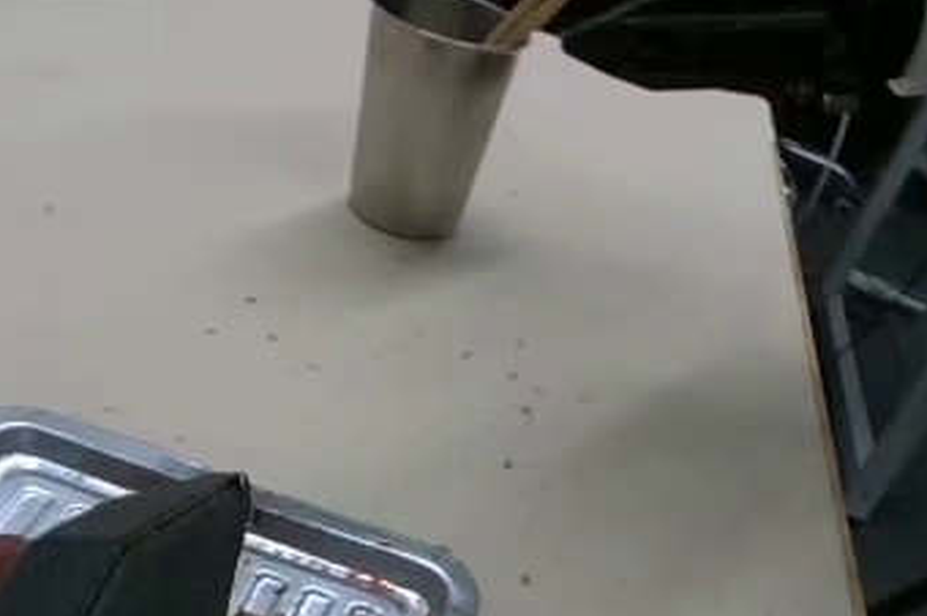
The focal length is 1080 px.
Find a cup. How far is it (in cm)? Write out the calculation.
Pixel: (434, 77)
Edge pixels: (362, 105), (495, 120)
Apparent size = √((495 − 362)² + (120 − 105)²) = 134 px
Real size ≈ 5.1 cm
Depth = focal length × real size / apparent size = 1080 × 5.1 / 134 = 41.1 cm
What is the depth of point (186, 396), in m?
0.318
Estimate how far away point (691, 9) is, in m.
0.311
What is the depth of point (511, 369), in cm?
37.7
